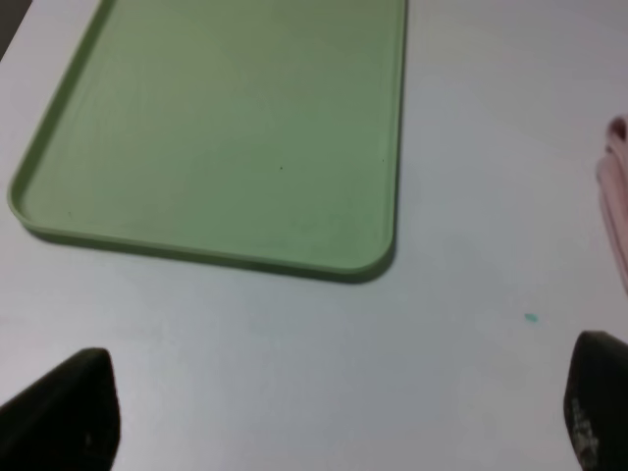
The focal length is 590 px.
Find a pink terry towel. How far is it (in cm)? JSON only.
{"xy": [611, 174], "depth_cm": 44.3}
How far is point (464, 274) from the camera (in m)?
0.40
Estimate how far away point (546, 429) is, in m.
0.35
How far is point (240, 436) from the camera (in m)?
0.34
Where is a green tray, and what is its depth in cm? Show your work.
Location: (223, 131)
Edge pixels: (42, 120), (398, 139)
Size in the image = √((398 − 42)² + (139 − 120)²) = 357 px
Physical size ≈ 26.5 cm
Distance = focal length × physical size ÷ size in the image = 590 × 26.5 ÷ 357 = 43.8 cm
